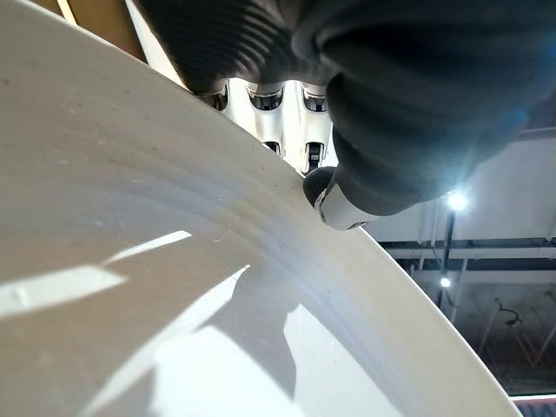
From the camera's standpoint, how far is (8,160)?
0.088 m

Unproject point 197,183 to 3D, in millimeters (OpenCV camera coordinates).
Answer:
(-40, -19, 125)

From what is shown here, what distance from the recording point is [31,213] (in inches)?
3.73

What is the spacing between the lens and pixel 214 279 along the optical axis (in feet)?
0.409

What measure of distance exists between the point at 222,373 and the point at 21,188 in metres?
0.098

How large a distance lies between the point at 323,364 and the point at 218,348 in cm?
5.4

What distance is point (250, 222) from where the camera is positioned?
0.137 meters

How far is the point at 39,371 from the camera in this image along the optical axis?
0.083 metres

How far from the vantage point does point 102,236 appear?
0.353ft

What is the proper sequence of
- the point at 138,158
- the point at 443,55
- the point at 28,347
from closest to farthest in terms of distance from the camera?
the point at 443,55, the point at 28,347, the point at 138,158

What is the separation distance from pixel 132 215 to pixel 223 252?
1.65 inches

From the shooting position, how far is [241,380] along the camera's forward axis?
0.113 m

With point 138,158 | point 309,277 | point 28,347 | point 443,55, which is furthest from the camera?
point 309,277

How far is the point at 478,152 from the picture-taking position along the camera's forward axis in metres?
0.062

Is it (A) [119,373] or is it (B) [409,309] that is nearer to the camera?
(A) [119,373]

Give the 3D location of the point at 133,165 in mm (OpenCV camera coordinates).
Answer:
(-63, -24, 114)

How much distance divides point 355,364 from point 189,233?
0.107 m

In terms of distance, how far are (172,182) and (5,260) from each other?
61 mm

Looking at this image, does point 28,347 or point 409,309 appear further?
point 409,309

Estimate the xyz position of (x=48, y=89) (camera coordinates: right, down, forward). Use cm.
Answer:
(-7.7, -4.4, 8.9)

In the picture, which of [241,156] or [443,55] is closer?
[443,55]

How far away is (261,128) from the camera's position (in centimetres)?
13.8
